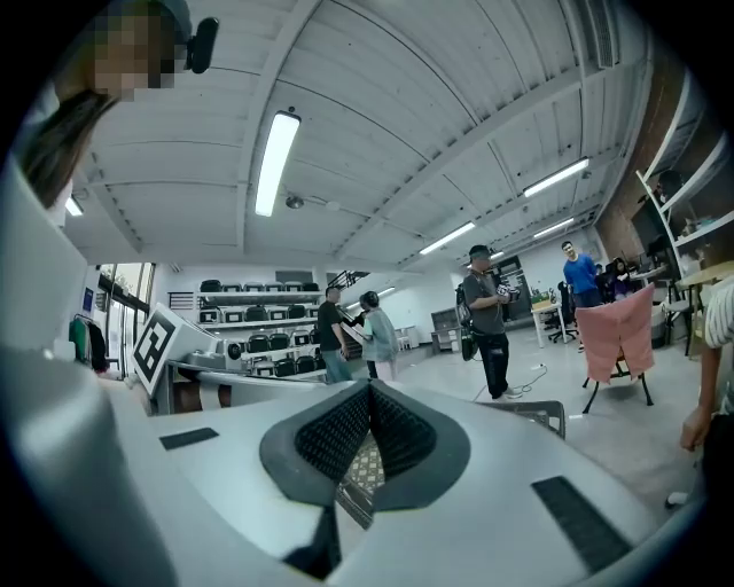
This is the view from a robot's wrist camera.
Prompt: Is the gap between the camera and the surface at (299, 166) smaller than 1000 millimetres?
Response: no

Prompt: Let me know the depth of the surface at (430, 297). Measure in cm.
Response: 515.4 centimetres

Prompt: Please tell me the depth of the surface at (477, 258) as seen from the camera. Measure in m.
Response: 1.570 metres

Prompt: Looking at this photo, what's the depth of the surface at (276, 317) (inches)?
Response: 93.3 inches

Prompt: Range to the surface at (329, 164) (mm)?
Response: 1700 millimetres

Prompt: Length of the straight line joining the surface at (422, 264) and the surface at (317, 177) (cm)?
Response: 407.4 centimetres

